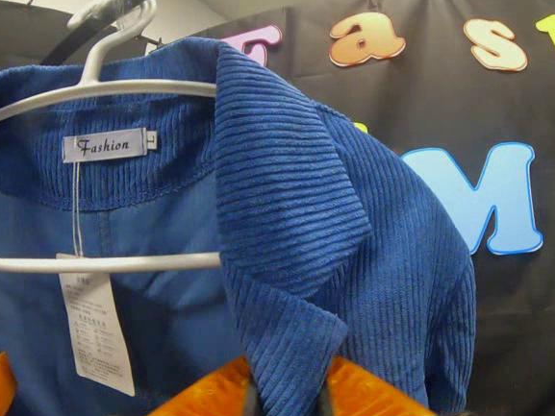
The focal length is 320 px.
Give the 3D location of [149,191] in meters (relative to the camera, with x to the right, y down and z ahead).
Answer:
(-0.063, -0.009, 0.142)

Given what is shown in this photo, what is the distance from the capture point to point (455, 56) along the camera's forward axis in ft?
2.02

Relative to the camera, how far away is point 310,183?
4.59 inches

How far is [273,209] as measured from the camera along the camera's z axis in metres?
0.11

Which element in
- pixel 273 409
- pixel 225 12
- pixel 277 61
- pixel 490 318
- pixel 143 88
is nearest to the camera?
pixel 273 409

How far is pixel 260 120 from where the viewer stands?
0.11m

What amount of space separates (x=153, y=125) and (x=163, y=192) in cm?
3.8

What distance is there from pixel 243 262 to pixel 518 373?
2.521 feet

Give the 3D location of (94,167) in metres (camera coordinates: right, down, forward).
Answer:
(-0.092, -0.023, 0.134)

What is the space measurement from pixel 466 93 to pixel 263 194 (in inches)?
29.47

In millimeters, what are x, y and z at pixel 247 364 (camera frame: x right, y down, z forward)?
(-13, 75, 114)

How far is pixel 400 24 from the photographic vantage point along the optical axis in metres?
0.68

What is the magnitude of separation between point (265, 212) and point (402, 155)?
64.0 cm

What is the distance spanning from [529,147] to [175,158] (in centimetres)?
74.9

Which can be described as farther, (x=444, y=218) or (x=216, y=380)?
(x=444, y=218)

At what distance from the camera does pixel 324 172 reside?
0.12 metres

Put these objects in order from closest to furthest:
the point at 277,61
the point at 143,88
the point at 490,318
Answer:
the point at 143,88 < the point at 490,318 < the point at 277,61

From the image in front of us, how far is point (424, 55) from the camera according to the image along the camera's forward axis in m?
0.65

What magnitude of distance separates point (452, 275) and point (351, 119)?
2.147ft

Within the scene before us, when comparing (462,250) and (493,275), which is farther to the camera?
(493,275)

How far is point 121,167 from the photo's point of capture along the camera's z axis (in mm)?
137

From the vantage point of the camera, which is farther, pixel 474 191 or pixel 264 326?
pixel 474 191

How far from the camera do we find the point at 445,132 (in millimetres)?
621
